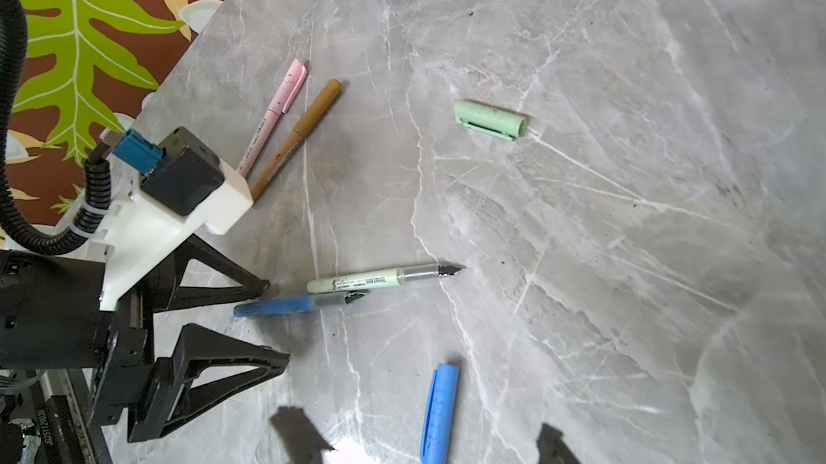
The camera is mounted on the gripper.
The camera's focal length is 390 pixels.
If the pink pen near (296,75) were in the middle of the frame, which direction, right or left, would the camera turn to put the green cap near (506,124) there instead?
Answer:
right
If you push the green cap near (506,124) sideways from its right side, as seen from the camera, does it move away from the gripper or toward the gripper?
Answer:
toward the gripper
In a re-render with exponential distance fog, which would show weaker contrast, the blue pen cap near (445,379) or the pink pen near (296,75)?
Answer:
the pink pen
